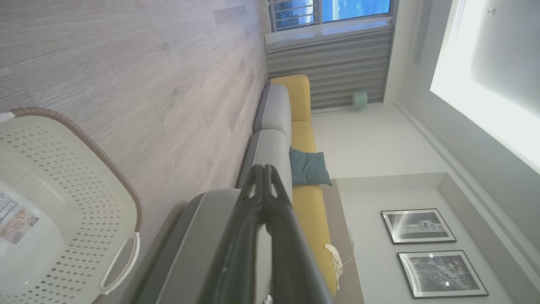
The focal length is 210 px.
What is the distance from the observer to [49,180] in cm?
36.7

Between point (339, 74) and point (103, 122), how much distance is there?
3.710m

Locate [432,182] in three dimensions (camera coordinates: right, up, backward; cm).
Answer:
(198.4, -45.0, -243.9)

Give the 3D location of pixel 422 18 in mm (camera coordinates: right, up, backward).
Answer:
(2250, 1844, -2889)

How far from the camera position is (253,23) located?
100.71 inches

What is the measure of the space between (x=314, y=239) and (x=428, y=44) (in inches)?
123.81

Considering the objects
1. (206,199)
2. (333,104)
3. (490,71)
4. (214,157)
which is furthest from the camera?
(333,104)

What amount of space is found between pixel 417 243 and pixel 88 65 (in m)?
2.793

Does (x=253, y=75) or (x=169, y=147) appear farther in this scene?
(x=253, y=75)

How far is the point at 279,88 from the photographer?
271.1 centimetres

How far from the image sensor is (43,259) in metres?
0.348

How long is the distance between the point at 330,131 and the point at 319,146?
43.8cm

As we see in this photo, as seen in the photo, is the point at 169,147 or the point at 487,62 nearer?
the point at 169,147

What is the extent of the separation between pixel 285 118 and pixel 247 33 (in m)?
1.001

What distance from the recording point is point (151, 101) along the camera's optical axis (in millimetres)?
692

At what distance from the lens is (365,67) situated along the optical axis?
11.439 feet

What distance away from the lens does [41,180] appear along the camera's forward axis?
357 mm

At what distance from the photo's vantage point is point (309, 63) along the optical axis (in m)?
3.552

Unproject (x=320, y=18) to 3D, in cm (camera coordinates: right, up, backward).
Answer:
(85.3, 207.7, -334.4)

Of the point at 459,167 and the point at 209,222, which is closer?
the point at 209,222

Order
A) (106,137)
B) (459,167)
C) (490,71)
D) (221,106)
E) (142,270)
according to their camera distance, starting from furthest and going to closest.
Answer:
(459,167), (490,71), (221,106), (142,270), (106,137)

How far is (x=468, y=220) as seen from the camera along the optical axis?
2.165 meters

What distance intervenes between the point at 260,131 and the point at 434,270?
6.892ft
